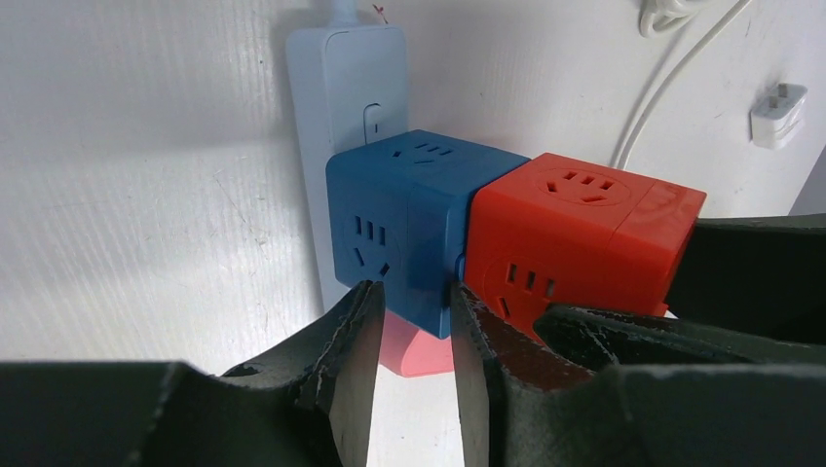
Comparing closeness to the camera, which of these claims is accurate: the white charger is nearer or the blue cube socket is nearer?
The blue cube socket is nearer

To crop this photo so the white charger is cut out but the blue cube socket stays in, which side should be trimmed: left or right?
Right

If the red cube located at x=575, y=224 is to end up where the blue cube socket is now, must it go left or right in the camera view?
Left

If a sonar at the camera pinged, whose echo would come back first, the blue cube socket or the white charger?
The blue cube socket

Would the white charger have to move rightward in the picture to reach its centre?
No

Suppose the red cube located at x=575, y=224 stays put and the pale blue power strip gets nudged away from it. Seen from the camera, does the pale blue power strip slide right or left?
Left

